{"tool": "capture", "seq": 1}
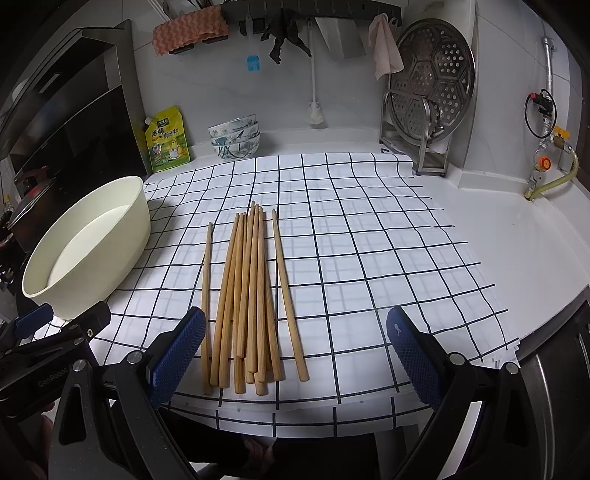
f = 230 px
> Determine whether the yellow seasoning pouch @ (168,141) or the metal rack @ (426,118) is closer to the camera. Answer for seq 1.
metal rack
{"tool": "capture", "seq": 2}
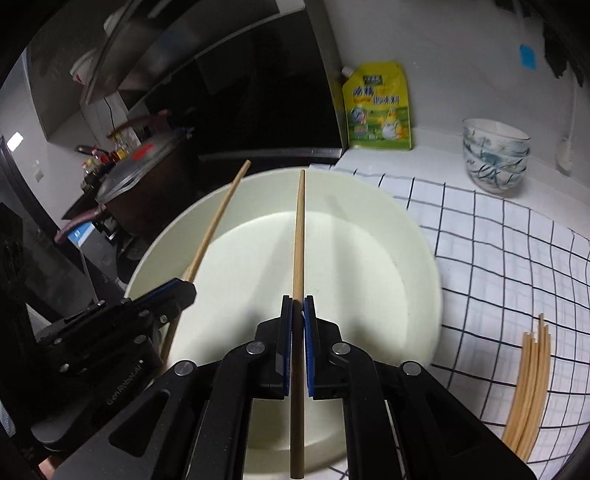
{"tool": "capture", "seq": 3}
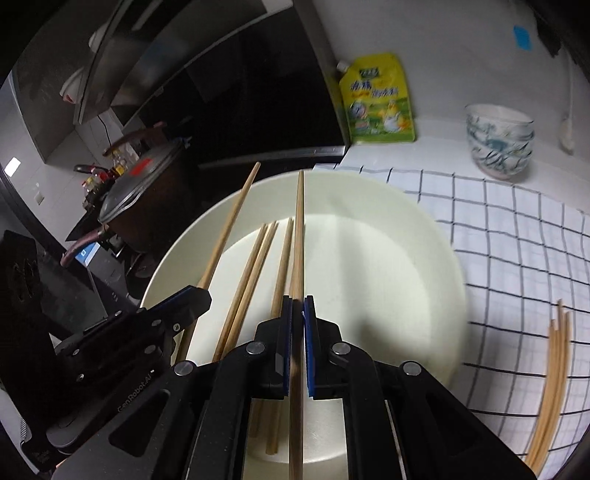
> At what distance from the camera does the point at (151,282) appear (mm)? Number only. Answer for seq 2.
229
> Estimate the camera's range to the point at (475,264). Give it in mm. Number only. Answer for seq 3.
184
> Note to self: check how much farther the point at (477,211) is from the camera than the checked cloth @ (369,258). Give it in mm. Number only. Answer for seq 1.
61
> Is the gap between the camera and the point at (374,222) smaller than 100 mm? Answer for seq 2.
No
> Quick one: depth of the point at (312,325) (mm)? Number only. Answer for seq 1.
200
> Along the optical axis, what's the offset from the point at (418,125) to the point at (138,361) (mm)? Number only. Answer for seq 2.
-269
